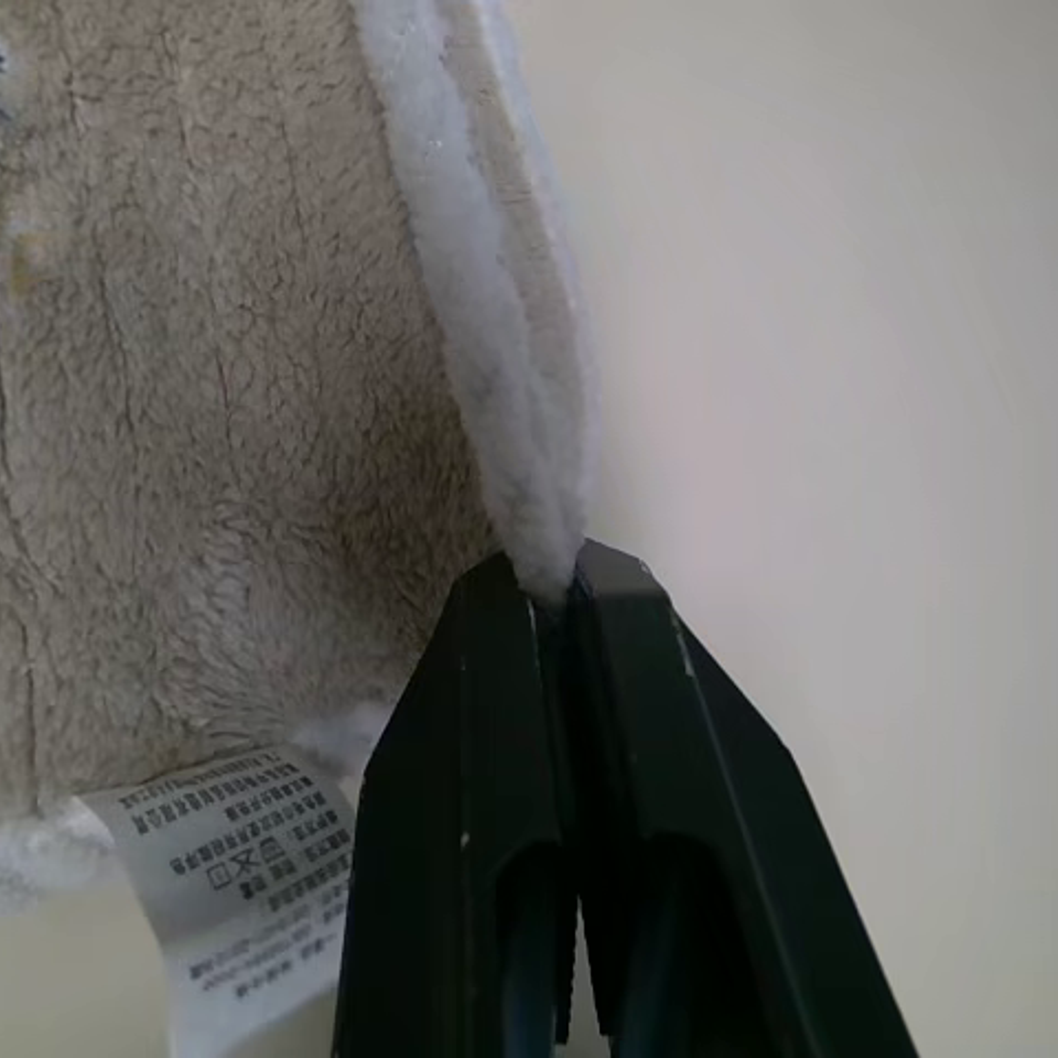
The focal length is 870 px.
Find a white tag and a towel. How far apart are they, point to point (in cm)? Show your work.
White tag: at (232, 847), depth: about 8.5 cm
Towel: at (175, 347), depth: about 9.1 cm
Difference in the image plane: about 5.1 cm
Depth difference = 9.1 - 8.5 = 0.6 cm
Distance = sqrt(difference in the image plane^2 + depth difference^2) = sqrt(5.1^2 + 0.6^2) = 5.1 cm
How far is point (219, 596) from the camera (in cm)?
9.3
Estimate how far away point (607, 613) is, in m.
0.07
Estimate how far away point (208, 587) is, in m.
0.09
